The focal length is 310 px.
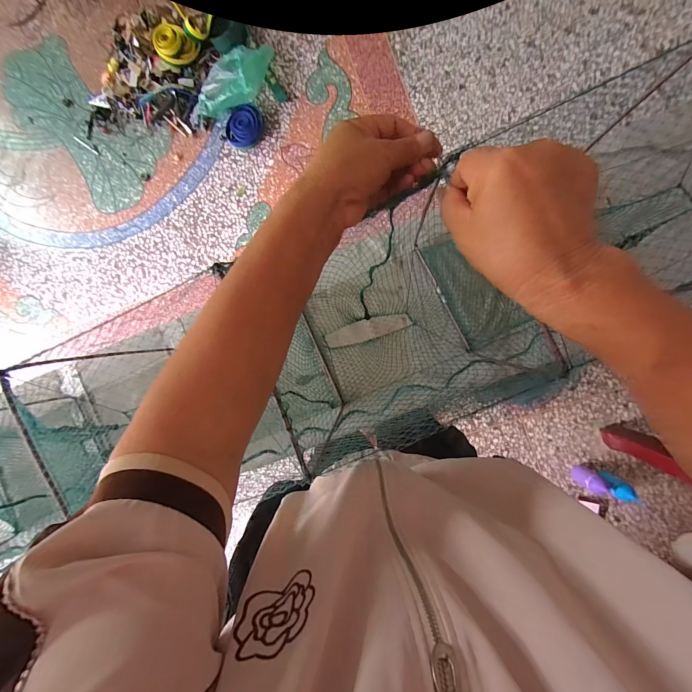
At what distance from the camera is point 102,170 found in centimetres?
130.3

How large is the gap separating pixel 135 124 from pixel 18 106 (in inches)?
22.54

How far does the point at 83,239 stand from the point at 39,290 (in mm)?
286

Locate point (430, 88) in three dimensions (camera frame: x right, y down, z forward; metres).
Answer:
(0.310, -0.941, 1.151)

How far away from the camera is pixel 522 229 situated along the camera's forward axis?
0.17 m

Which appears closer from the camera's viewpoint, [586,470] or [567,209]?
[567,209]

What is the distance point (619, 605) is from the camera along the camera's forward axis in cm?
18.1

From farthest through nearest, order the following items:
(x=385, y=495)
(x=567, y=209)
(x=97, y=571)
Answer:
1. (x=385, y=495)
2. (x=567, y=209)
3. (x=97, y=571)

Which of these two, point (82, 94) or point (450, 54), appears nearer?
point (450, 54)

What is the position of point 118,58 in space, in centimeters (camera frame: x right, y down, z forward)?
(-90.8, -114.8, 125.9)

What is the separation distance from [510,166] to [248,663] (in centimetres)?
27.6

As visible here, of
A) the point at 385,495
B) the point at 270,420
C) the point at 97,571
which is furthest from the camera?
the point at 270,420

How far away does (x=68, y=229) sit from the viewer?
131.4 cm

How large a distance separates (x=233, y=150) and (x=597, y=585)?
151.1cm

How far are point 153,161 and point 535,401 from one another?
1751mm

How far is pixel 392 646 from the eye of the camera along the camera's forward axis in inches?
5.80

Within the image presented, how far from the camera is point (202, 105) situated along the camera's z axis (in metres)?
1.18

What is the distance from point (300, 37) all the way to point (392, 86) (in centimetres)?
41.2

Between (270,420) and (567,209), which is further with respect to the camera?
(270,420)

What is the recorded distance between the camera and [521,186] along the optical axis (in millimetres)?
169

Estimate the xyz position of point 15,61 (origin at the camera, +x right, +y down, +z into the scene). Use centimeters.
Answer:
(-142.5, -122.5, 135.9)

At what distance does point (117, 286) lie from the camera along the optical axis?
1.29 metres

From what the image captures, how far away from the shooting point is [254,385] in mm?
203
